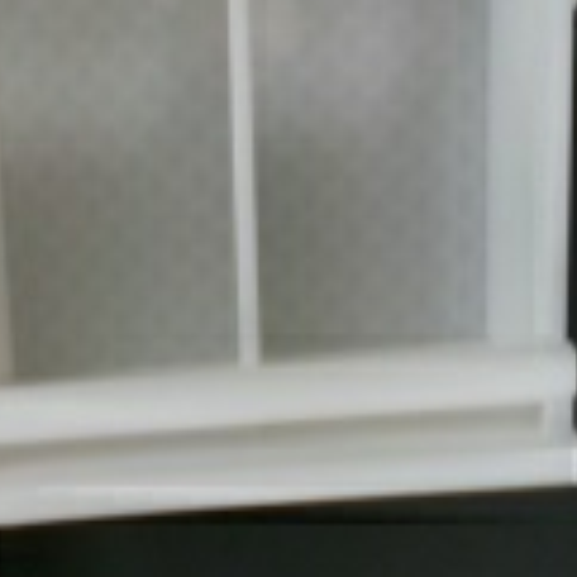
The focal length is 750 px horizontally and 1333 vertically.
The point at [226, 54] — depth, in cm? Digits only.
19.0

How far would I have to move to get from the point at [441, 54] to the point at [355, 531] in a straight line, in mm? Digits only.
73

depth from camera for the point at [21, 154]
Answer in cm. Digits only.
18.8

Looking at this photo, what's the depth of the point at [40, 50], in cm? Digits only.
18.7

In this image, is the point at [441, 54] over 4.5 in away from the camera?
yes

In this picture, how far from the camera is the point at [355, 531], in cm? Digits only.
20.4

